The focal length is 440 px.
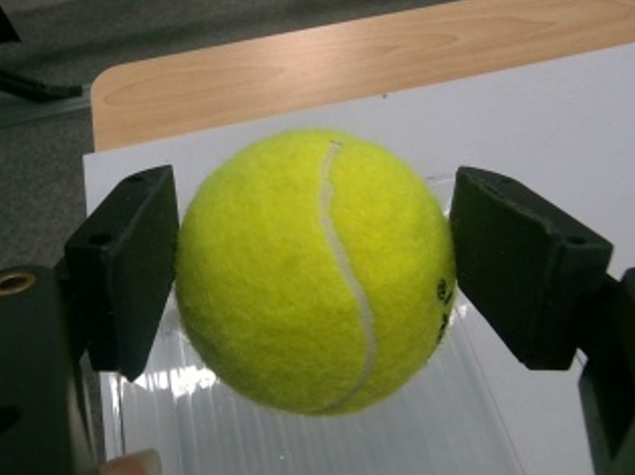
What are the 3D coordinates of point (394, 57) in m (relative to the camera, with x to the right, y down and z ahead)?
(0.060, -0.144, 0.352)

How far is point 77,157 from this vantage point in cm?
106.0

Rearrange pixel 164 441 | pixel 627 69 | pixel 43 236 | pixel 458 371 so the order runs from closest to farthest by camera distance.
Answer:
pixel 164 441 → pixel 458 371 → pixel 627 69 → pixel 43 236

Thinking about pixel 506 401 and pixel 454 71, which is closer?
pixel 506 401

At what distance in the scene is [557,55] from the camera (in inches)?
14.12

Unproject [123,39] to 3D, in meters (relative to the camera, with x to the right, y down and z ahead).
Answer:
(-0.572, -0.587, 1.246)

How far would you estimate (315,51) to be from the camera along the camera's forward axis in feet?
1.151

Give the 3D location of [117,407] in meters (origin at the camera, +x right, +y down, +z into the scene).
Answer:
(-0.096, 0.082, 0.204)

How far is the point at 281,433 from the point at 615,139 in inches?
10.88

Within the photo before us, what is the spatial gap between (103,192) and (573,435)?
0.281m

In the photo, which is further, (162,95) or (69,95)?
(69,95)

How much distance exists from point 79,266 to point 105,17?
152.1 cm

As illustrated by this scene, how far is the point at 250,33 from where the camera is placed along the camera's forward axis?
1275 mm

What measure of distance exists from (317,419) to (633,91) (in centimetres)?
30.6

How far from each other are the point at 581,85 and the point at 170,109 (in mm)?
293

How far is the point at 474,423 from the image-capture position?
0.212 metres

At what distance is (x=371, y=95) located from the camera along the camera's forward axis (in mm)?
333

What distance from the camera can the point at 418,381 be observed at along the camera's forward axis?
0.720ft

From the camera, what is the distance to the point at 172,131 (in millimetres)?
310

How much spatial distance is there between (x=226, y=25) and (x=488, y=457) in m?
1.357

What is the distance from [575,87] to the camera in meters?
0.314

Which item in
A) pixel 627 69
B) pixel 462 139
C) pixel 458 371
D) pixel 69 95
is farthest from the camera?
pixel 69 95

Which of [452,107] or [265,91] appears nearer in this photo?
[452,107]
